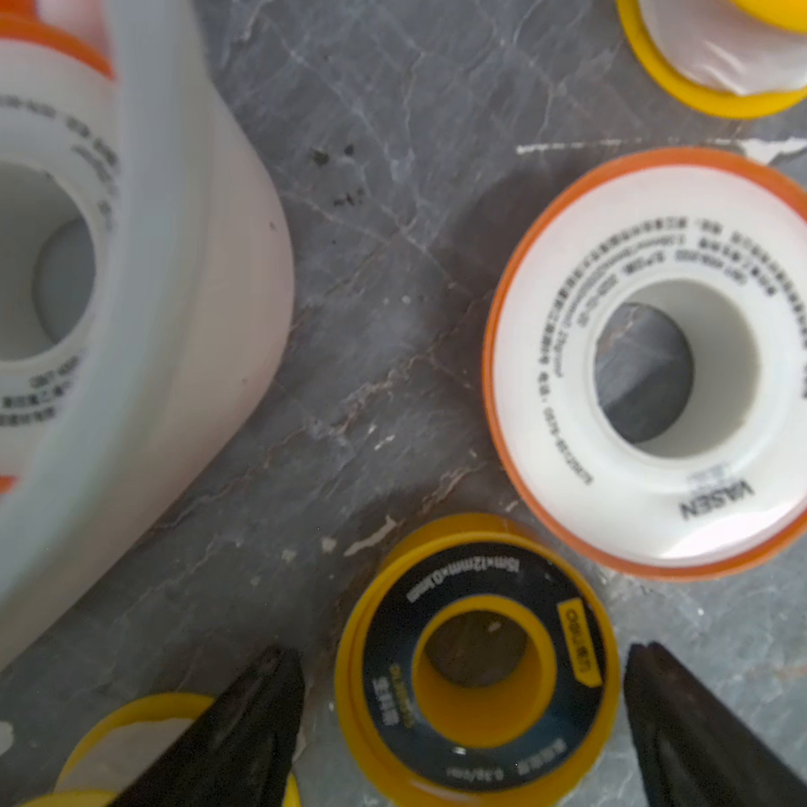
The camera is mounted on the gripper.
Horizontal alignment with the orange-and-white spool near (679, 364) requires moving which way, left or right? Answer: Easy: right.
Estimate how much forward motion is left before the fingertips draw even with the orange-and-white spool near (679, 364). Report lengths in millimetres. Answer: 36 mm along the approach axis.
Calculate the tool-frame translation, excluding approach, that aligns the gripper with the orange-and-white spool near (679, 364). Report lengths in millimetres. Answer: Move 50 mm to the right and 49 mm up.
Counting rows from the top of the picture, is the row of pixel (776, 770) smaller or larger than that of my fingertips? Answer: The row number is larger for pixel (776, 770).
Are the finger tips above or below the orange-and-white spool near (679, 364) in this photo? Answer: The finger tips appear below the orange-and-white spool near (679, 364) in the photo.
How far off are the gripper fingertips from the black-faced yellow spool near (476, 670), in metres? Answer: approx 0.015 m
